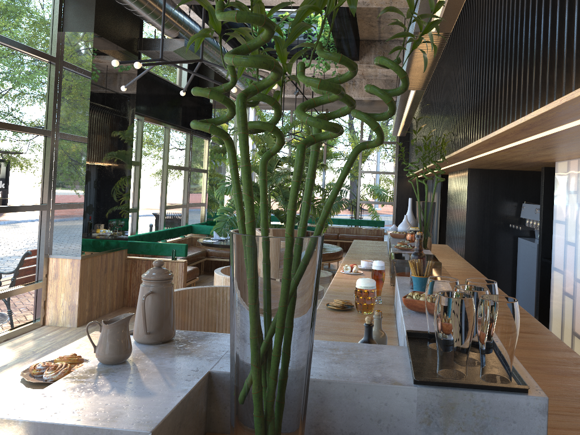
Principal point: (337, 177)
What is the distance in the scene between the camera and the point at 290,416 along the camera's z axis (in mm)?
1014

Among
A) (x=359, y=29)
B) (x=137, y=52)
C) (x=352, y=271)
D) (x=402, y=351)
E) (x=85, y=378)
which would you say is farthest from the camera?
(x=359, y=29)

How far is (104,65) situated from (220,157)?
4417mm

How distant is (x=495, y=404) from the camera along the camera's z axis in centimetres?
119

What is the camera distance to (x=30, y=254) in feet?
17.7

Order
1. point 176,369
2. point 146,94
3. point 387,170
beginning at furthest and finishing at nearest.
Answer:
point 387,170
point 146,94
point 176,369

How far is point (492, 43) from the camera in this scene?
11.1 ft

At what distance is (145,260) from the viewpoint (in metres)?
6.52

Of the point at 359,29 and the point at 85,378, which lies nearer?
the point at 85,378

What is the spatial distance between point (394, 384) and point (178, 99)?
8237 mm

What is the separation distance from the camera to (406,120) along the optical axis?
4576 millimetres

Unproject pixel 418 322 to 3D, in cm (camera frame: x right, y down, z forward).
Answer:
(29, 52, 182)

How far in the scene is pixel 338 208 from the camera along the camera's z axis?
44.6ft

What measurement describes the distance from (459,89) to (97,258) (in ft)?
14.7

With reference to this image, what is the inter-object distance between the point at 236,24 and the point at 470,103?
16.2 ft

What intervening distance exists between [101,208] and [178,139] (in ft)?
11.2

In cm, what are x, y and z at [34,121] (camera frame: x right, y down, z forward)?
(-323, -59, 535)

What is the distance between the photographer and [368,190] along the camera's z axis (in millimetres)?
13533

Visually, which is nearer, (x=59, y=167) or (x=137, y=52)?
(x=59, y=167)

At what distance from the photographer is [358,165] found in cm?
1357

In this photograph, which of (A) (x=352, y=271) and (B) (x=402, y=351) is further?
(A) (x=352, y=271)

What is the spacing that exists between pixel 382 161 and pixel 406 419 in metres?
12.4

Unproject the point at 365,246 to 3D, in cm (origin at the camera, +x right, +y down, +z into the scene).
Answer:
(30, 75, 546)
